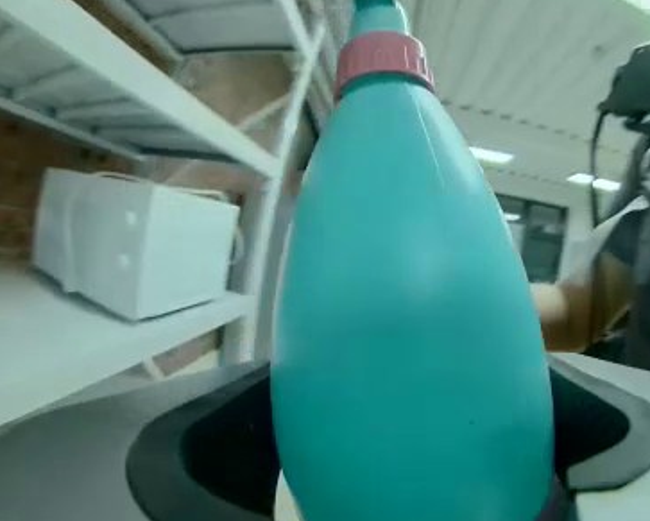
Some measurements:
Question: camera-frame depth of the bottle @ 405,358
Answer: Approx. 6 cm.

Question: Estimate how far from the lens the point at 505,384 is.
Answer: Approx. 5 cm.

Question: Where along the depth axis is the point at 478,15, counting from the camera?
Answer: Approx. 120 cm.

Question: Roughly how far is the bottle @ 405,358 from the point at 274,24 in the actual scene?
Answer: Approx. 101 cm.

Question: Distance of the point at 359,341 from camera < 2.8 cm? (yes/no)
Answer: No.

